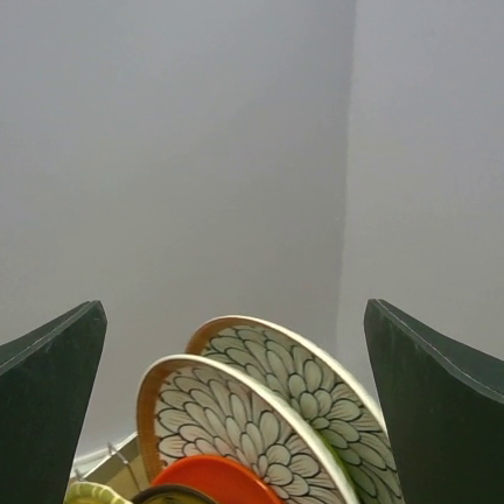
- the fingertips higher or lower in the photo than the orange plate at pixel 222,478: higher
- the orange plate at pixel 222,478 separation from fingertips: 8in
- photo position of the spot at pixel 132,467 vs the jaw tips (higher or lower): lower
